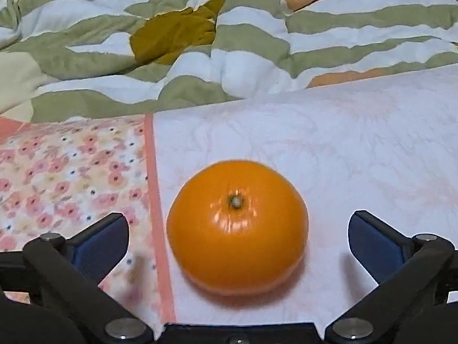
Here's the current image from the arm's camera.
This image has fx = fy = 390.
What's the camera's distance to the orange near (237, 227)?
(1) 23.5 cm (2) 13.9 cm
(2)
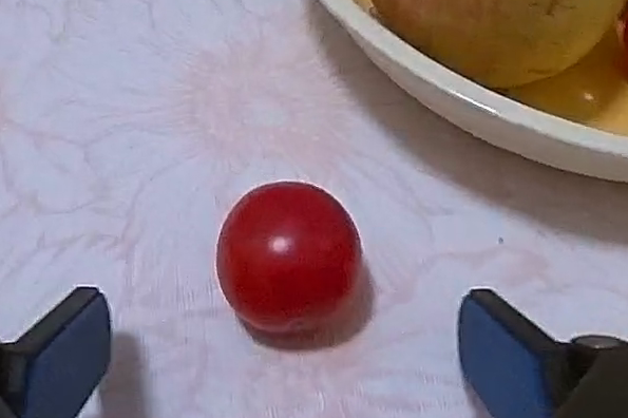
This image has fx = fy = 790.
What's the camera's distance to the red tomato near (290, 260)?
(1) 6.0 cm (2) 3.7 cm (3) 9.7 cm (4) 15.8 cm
(4)
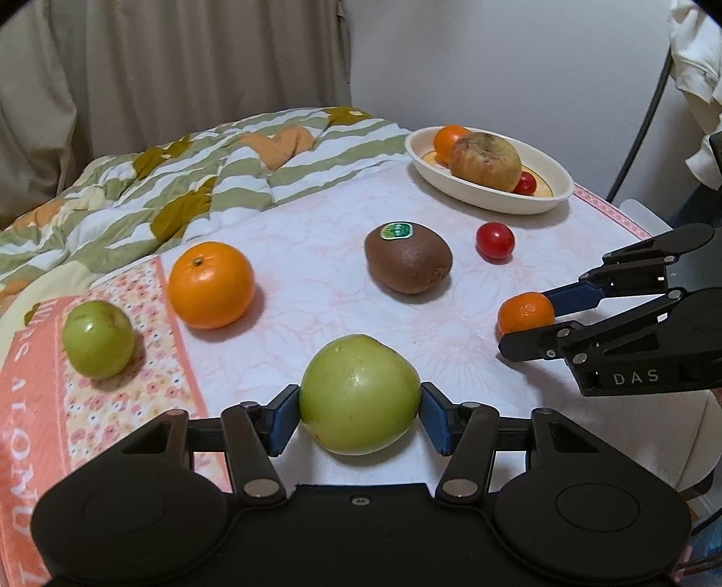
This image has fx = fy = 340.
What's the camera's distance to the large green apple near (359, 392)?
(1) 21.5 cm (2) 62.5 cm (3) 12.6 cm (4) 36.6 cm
(3)
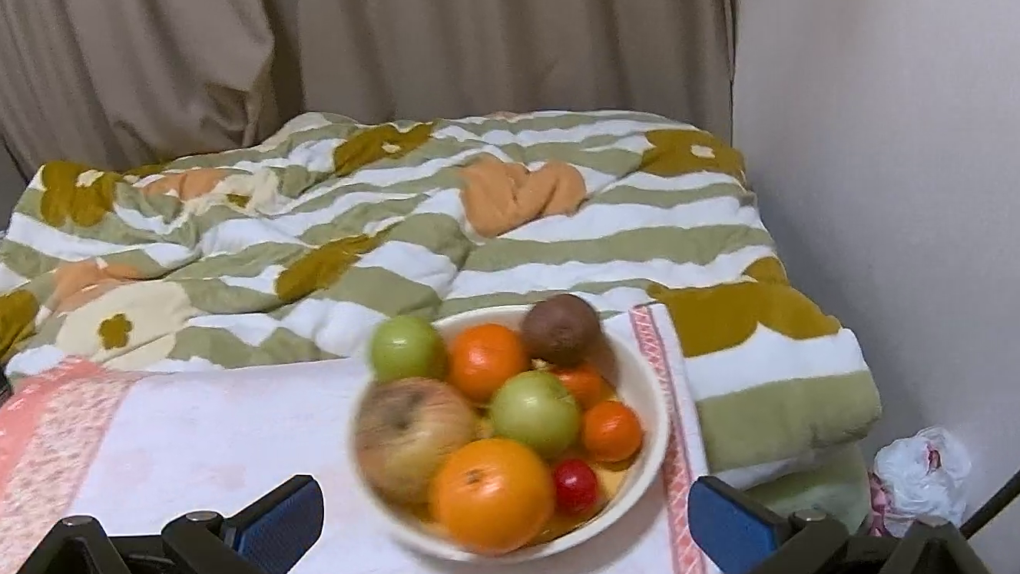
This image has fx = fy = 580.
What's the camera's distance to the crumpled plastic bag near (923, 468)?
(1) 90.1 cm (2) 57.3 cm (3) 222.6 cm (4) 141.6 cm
(2)
